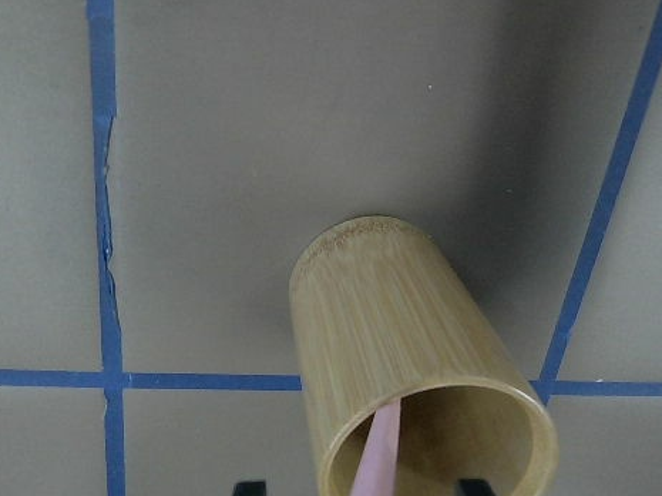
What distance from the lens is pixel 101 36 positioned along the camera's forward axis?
26.6 cm

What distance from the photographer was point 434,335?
0.224m

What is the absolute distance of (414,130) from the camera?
0.984 ft

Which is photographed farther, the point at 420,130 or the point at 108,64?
the point at 420,130

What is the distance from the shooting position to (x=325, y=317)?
260 mm

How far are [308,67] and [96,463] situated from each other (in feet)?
0.791

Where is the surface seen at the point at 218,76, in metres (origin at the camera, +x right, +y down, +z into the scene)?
(-0.047, -0.071, 0.279)

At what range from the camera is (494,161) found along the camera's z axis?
311 millimetres

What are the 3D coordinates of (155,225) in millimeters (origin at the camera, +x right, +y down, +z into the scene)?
(-80, -10, 303)

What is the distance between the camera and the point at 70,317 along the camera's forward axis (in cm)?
31.7

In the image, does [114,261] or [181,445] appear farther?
[181,445]

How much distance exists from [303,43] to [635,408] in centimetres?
28.4

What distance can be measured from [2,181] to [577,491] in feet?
1.218

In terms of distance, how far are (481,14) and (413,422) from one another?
0.177 metres

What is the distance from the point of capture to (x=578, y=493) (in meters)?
0.415

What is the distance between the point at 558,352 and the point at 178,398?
0.680ft

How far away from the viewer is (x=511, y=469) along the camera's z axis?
0.241 m

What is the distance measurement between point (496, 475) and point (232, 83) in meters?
0.189

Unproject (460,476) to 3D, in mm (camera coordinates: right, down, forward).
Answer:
(51, 90, 260)

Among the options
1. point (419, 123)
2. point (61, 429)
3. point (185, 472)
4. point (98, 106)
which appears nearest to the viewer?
point (98, 106)

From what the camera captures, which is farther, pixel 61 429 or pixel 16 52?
pixel 61 429

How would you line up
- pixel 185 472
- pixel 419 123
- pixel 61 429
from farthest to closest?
pixel 185 472
pixel 61 429
pixel 419 123

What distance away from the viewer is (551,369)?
1.208 feet
